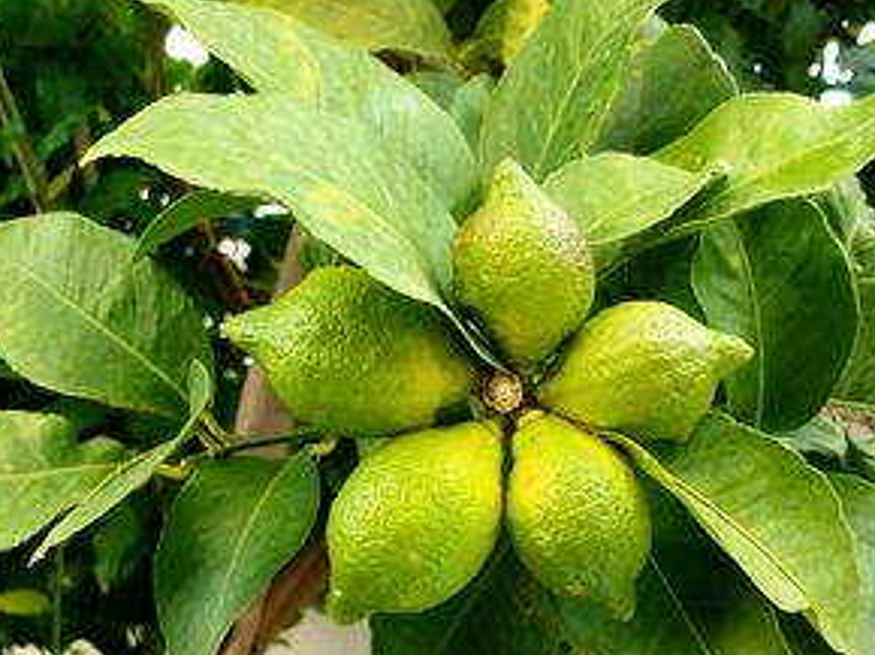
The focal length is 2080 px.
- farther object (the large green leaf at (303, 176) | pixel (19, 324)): Pixel (19, 324).
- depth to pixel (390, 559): 57.9cm.
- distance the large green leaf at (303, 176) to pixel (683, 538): 16.5cm.
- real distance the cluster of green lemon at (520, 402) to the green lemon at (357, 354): 5.2cm.
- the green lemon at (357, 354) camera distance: 58.4cm.
